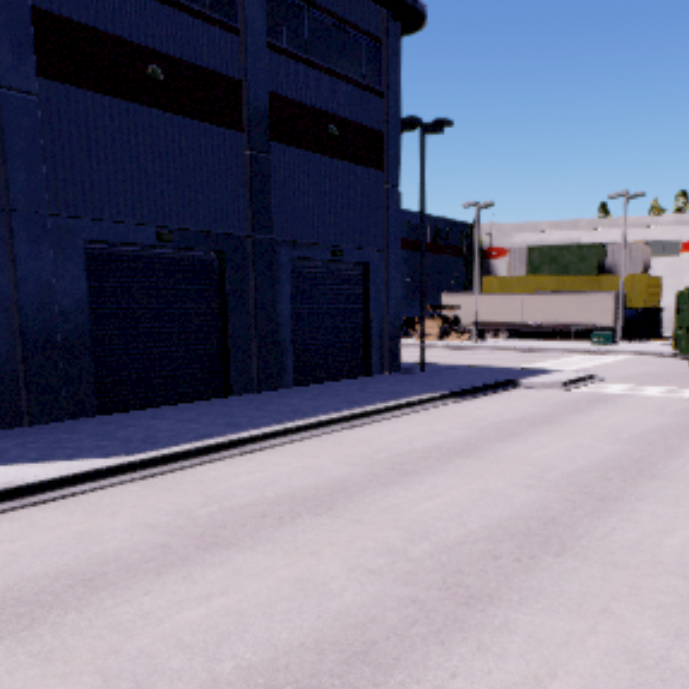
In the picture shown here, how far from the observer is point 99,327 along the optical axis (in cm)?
2094

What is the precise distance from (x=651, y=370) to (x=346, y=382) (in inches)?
632

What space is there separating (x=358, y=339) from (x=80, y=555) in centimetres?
2169

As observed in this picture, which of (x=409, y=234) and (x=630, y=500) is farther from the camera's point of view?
(x=409, y=234)

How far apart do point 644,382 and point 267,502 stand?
22.2 metres

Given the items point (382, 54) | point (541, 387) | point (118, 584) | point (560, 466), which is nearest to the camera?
point (118, 584)

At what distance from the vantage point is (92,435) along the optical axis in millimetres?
17235

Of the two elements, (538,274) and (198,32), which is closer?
(198,32)

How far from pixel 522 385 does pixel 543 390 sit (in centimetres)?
108

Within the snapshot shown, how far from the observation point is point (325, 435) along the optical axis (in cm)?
1838

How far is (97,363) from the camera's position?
2085 centimetres

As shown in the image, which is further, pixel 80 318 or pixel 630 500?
pixel 80 318

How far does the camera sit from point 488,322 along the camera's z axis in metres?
62.3

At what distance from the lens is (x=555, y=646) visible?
6627 millimetres

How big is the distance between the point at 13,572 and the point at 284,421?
10170 mm

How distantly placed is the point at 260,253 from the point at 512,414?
951cm

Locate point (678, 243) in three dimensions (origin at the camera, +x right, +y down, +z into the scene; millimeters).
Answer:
(31277, -9065, 70941)

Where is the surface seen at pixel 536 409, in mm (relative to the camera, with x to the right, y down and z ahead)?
(5821, 2025, 22559)

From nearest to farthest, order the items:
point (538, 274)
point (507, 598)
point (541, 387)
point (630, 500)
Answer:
point (507, 598), point (630, 500), point (541, 387), point (538, 274)

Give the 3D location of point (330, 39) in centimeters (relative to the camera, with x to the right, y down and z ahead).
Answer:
(-31, -1032, 2870)

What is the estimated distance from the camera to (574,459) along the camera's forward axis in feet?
49.5

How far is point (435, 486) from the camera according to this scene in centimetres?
1304

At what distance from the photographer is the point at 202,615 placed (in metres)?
7.66
